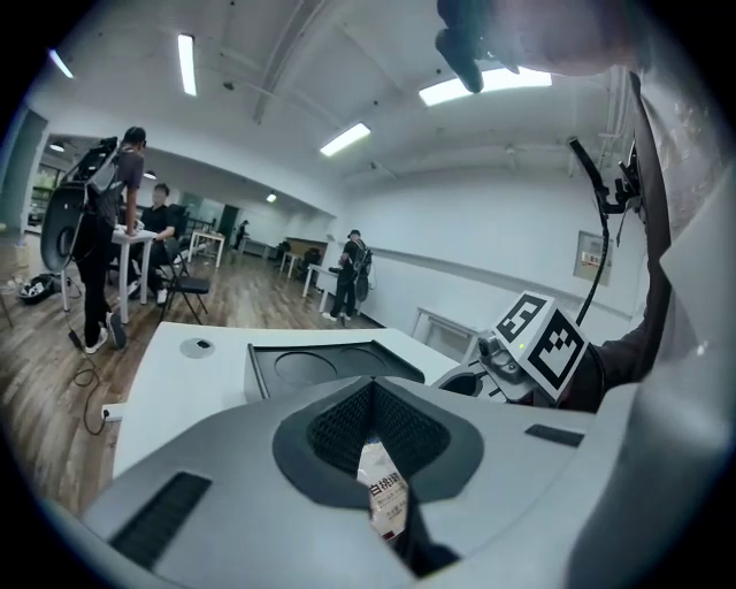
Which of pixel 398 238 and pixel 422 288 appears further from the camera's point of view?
pixel 398 238

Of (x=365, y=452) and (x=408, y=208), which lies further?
(x=408, y=208)

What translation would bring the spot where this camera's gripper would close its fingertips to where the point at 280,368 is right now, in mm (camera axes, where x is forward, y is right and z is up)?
(74, -116, -39)

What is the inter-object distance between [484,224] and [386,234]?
1.780m

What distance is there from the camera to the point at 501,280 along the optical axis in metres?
1.917

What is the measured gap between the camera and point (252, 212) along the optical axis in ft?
14.724

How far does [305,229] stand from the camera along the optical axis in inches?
202.88

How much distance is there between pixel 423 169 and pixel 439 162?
0.395 metres

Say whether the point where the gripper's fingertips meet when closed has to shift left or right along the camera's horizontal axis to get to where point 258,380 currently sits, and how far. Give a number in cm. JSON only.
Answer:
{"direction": "left", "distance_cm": 12.0}

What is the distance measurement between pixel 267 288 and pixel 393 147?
3587mm

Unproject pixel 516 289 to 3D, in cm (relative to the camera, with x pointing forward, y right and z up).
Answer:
(177.3, 180.1, 2.5)

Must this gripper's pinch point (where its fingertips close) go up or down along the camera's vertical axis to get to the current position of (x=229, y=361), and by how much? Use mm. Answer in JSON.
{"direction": "down", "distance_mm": 70}

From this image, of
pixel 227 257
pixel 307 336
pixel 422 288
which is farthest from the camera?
pixel 227 257

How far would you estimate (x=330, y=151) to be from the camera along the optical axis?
8.293 ft

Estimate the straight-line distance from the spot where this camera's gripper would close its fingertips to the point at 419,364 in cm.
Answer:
44.9

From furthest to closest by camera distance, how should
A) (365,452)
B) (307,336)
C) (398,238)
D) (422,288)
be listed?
(398,238)
(422,288)
(307,336)
(365,452)

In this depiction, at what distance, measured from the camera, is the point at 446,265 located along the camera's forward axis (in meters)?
2.480

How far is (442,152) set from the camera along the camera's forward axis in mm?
2138

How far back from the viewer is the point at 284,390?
15.4 centimetres

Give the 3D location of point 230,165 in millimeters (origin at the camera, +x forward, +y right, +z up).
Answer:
(2462, -2810, 2542)

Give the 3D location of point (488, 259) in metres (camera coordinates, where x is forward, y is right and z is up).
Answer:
(2.013, 1.542, 0.419)

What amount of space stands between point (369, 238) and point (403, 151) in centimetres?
182.9

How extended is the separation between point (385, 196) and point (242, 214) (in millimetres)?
4344

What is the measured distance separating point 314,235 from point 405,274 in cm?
337.0

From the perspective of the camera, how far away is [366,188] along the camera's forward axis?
3910mm

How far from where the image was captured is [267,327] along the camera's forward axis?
6.027 ft
